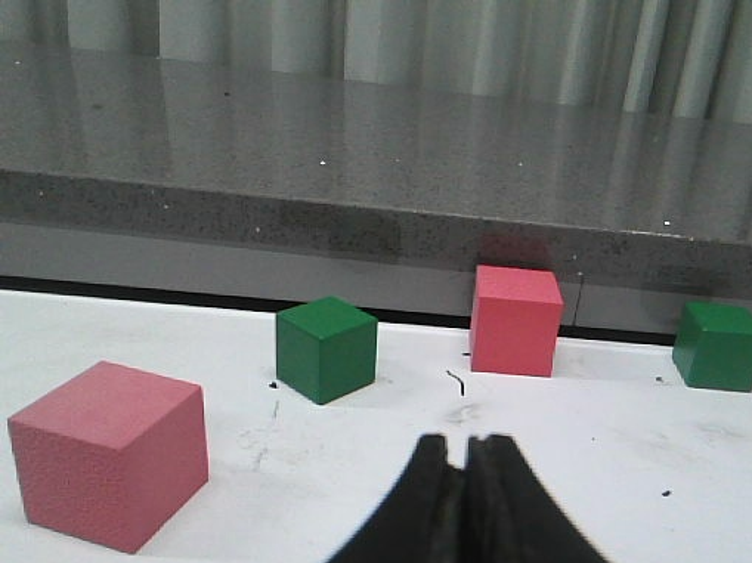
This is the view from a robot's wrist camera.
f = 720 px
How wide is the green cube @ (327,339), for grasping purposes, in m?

approx. 0.063 m

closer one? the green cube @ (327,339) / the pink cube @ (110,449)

the pink cube

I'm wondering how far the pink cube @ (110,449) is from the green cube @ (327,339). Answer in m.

approx. 0.155 m

